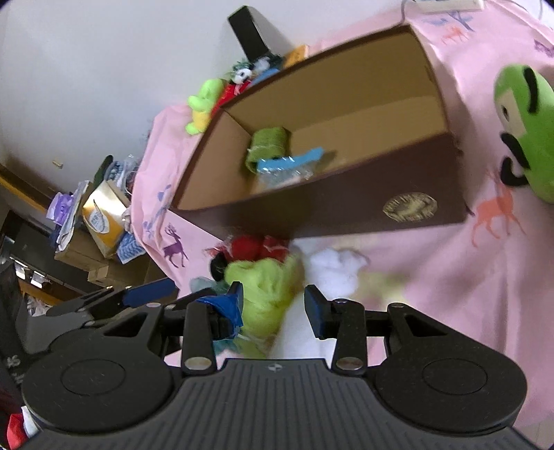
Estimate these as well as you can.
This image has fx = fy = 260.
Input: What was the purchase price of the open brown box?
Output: The photo cannot reveal its price.
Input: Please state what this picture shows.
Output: The picture shows a black gripper above a pink patterned cloth, with an open brown box and several colourful soft items around it.
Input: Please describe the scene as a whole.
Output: An open brown box holding a few small items rests on a surface covered with a pink patterned cloth. Plush-like objects in green, white and other colours lie around it, and black gripper parts occupy the lower part of the view. Further items are piled in the background on the left.
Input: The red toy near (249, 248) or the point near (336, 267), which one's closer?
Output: Looks like the point near (336, 267).
